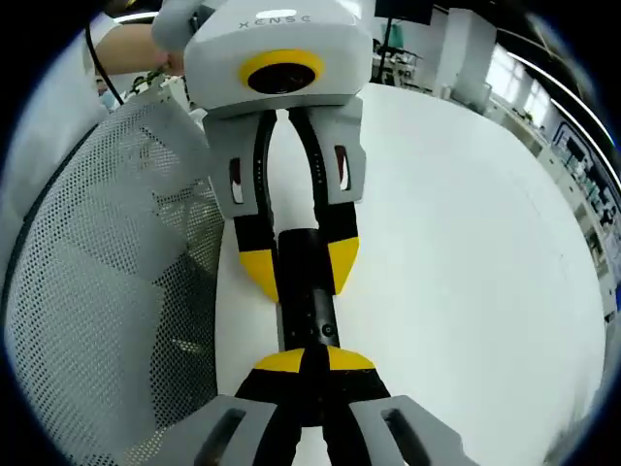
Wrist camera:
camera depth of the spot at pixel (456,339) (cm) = 13.8
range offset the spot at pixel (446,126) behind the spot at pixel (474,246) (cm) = 16.6
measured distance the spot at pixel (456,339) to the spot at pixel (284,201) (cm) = 22.0
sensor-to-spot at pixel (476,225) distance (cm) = 20.1
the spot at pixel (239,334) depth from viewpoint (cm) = 14.5
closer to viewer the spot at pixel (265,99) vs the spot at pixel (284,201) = spot at pixel (265,99)
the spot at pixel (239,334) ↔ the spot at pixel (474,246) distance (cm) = 26.3
